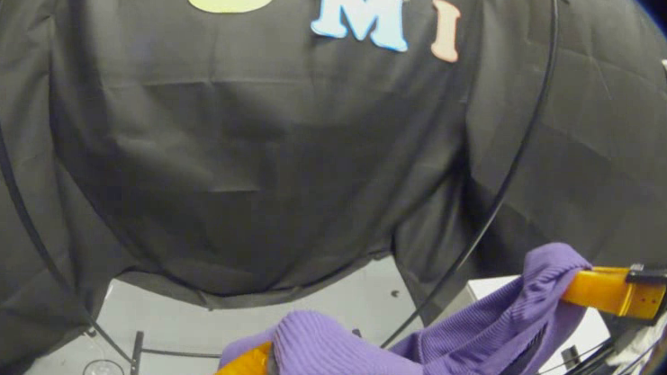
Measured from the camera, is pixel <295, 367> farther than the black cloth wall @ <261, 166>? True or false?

false

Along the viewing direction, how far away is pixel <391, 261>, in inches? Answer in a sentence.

The camera is separated from pixel <391, 261> by 57.8in.

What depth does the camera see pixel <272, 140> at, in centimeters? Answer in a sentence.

The distance between the lens and pixel <272, 140> is 85.3cm.

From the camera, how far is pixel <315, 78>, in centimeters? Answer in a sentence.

The distance from the camera to pixel <315, 78> is 81.7cm.

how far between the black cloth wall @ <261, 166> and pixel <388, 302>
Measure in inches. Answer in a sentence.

The vector from the black cloth wall @ <261, 166> to pixel <388, 302> has a length of 34.0in.

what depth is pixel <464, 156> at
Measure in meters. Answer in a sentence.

The z-distance from the camera to pixel <464, 156> is 1.209m.

